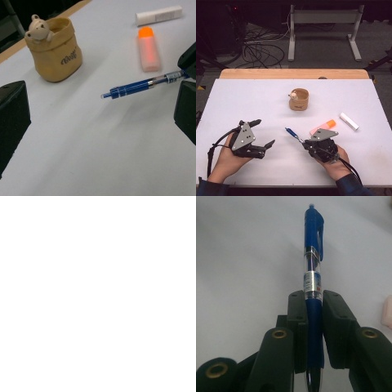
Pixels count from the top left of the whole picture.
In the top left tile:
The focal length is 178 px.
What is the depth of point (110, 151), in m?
0.192
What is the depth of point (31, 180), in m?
0.189
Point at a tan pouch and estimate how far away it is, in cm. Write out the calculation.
Position in the image: (55, 50)
Endpoints: (45, 21), (64, 78)
Span in the image = √((64 − 45)² + (78 − 21)²) = 60 px
Physical span ≈ 9.2 cm
Depth = focal length × physical span / span in the image = 178 × 9.2 / 60 = 27.3 cm
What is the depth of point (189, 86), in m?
0.087
